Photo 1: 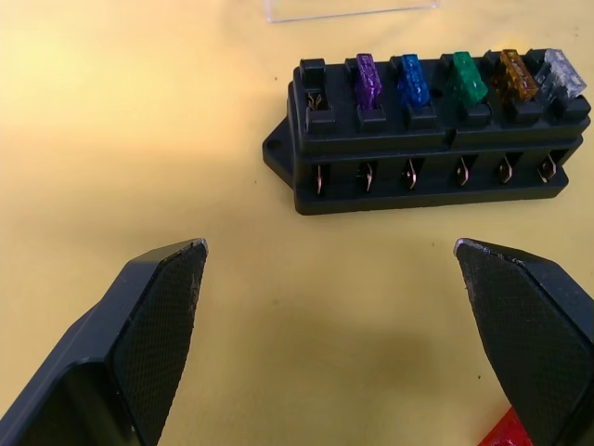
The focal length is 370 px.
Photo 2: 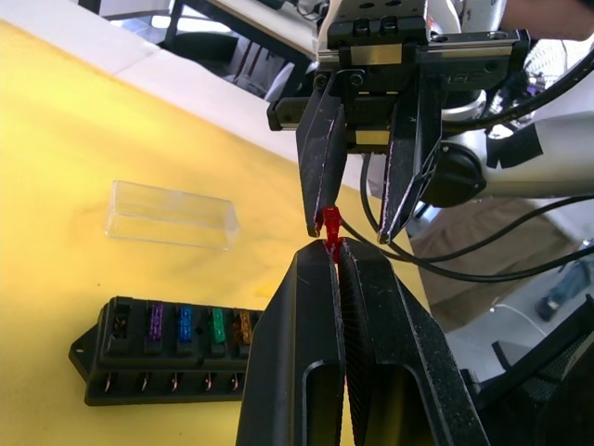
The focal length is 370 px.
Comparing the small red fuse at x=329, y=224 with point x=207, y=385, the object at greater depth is point x=207, y=385.
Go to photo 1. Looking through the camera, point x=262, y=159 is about 15.0 cm away.
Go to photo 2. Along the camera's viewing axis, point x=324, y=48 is 15.1 cm out.
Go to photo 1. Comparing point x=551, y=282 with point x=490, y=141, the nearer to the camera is point x=551, y=282.
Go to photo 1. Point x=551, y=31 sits 18.5 cm from the camera.
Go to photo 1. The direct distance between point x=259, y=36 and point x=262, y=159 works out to 7.8 cm.
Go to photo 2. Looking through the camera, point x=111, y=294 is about 22.0 cm away.
